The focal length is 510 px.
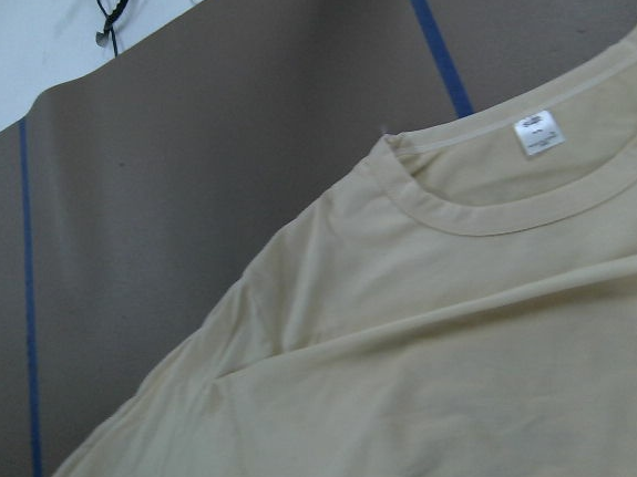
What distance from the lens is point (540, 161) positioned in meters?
0.29

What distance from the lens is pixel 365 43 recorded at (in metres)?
0.37

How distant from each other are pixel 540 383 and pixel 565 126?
0.478 ft

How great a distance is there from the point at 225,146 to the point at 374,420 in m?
0.23

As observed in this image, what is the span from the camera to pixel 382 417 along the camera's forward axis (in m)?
0.30

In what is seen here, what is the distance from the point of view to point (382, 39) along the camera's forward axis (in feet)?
1.19

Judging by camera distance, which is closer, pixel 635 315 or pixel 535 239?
pixel 635 315

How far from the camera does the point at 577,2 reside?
1.008 feet

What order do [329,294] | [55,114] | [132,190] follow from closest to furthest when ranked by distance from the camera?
1. [329,294]
2. [132,190]
3. [55,114]

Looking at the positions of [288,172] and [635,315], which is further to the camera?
[288,172]

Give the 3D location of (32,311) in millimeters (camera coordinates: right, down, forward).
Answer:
(-251, 64, 455)

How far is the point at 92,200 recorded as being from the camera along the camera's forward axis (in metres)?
0.45

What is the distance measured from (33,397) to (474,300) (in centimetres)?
36.7

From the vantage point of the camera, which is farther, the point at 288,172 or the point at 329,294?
the point at 288,172

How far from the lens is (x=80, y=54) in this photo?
672 millimetres

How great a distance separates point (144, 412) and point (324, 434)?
147 mm

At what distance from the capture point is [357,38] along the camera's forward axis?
0.37 meters

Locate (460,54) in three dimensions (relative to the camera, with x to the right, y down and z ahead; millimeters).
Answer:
(93, -121, 333)

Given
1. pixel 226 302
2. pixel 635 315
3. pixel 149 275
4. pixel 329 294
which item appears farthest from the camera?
pixel 149 275

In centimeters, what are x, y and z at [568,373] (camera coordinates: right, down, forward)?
(12.9, 6.9, 26.1)

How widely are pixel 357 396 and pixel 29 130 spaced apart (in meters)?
0.43

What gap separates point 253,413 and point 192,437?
52 mm

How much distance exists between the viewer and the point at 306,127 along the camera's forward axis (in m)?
0.37
